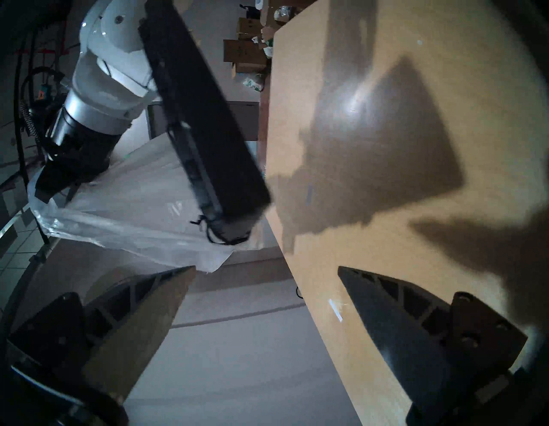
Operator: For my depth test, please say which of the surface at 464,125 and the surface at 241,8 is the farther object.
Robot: the surface at 241,8
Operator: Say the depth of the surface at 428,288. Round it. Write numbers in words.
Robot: eighteen centimetres
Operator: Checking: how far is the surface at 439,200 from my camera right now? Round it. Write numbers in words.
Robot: sixteen centimetres
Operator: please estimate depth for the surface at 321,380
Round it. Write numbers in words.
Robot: one hundred thirty-two centimetres
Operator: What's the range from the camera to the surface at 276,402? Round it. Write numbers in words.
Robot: one hundred twenty-one centimetres
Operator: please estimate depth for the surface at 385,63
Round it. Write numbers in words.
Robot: twenty centimetres
